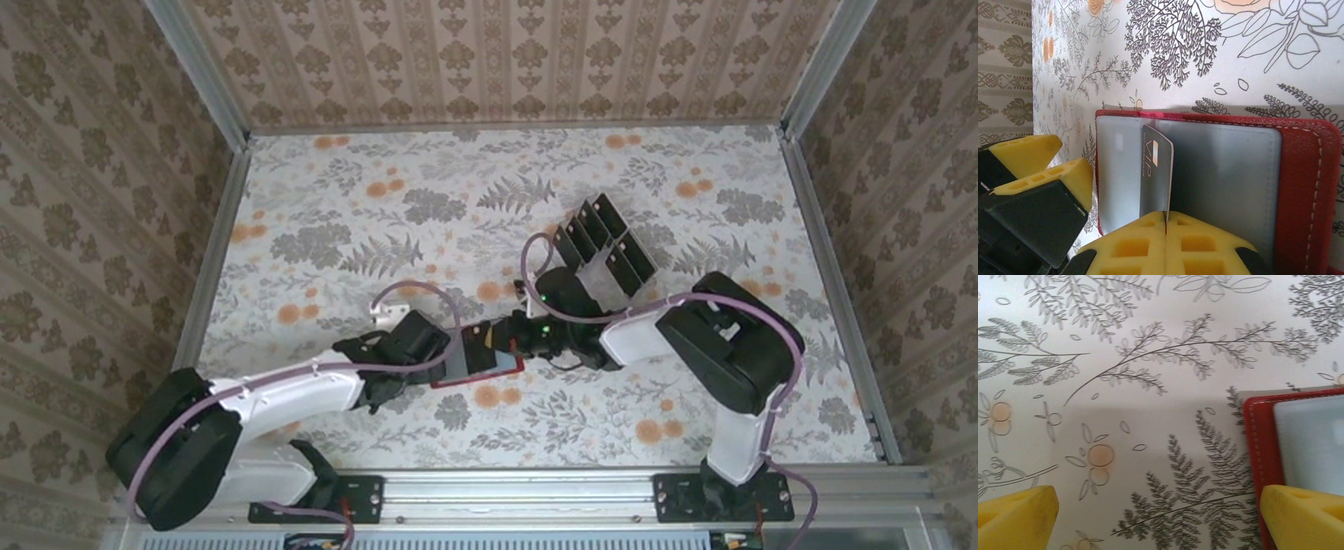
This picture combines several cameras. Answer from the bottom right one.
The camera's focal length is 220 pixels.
Q1. Forward distance along the gripper's axis, fingertips to the card holder at (x=1258, y=447)?
A1. approximately 17 millimeters

Q2. How far do I shift left or right to line up with the card holder at (x=1258, y=447)?
A2. right by 43 millimeters

Q3. Relative to the claw's center line in the wrist camera, how far up or down is the card holder at (x=1258, y=447)?
A3. up by 12 millimeters

